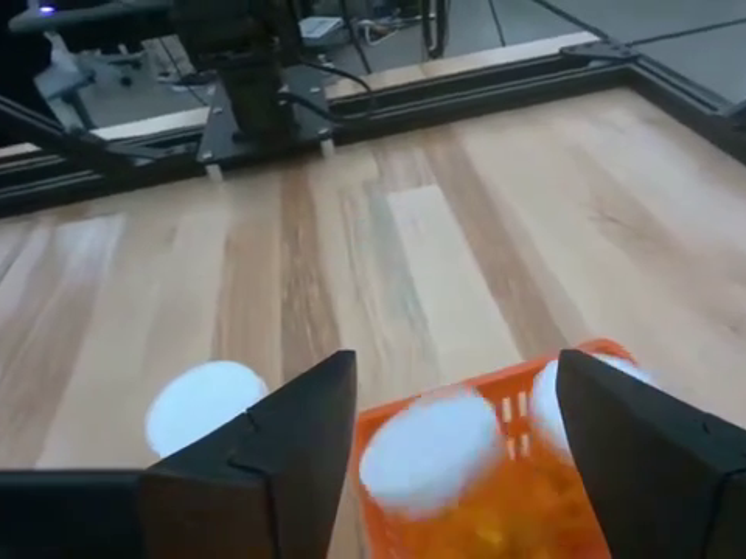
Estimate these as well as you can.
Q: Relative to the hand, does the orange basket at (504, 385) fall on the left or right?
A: right
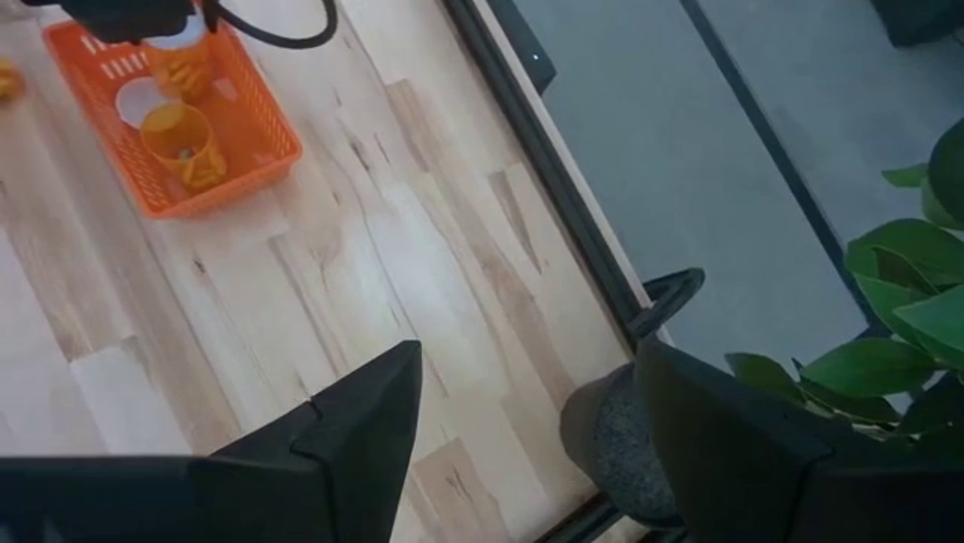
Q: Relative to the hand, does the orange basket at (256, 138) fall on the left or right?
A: left
